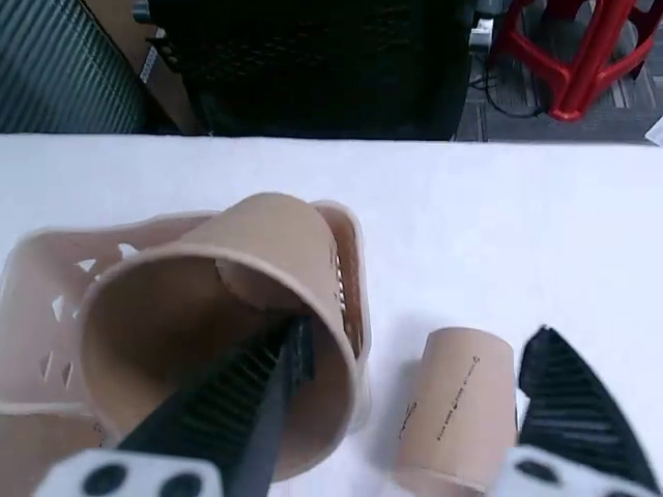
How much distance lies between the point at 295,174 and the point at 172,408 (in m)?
0.322

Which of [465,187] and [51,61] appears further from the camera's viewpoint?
[51,61]

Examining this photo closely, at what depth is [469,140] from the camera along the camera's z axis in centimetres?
123.4

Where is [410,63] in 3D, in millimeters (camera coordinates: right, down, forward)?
(97, -259, 654)

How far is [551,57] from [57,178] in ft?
3.833

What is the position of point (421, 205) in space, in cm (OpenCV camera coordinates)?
(6.4, -3.5, 37.5)

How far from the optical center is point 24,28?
34.05 inches

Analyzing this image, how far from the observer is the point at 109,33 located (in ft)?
3.263

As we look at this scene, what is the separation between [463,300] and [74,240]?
0.812 feet

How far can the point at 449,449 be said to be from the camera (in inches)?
9.23

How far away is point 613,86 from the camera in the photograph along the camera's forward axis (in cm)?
128.3

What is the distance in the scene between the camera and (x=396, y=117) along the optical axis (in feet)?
2.428

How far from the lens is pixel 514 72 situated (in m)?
1.321

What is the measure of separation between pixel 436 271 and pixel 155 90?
1011 millimetres

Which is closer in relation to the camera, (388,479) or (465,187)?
(388,479)

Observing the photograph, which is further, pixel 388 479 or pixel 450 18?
pixel 450 18

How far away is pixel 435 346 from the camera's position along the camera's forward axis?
280 millimetres
